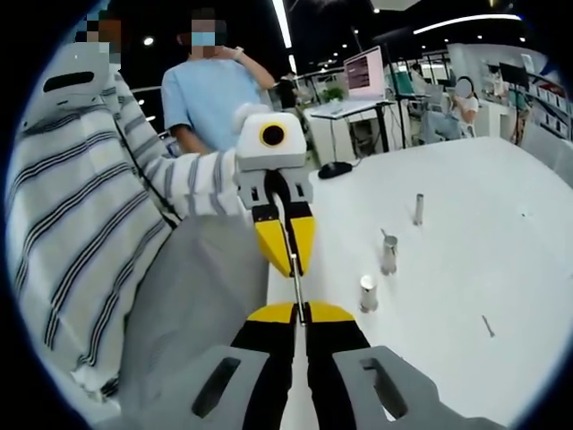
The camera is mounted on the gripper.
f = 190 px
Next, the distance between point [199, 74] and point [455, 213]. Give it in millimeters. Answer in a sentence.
A string stretched from point [199, 74] to point [455, 213] would measure 876 millimetres.
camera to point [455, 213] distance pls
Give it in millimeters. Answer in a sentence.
The camera depth at point [455, 213] is 285 millimetres.
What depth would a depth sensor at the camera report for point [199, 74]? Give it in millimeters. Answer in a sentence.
Point [199, 74] appears at a camera distance of 477 millimetres.
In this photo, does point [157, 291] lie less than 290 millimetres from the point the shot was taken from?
yes
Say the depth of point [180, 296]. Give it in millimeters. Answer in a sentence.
In camera coordinates, point [180, 296] has a depth of 210 millimetres.
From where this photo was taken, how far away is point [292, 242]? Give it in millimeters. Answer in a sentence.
Seen from the camera, point [292, 242] lies at a depth of 146 millimetres.
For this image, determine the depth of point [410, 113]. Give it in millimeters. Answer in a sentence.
Along the camera's viewing axis, point [410, 113] is 2220 millimetres out.
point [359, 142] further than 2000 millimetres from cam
yes
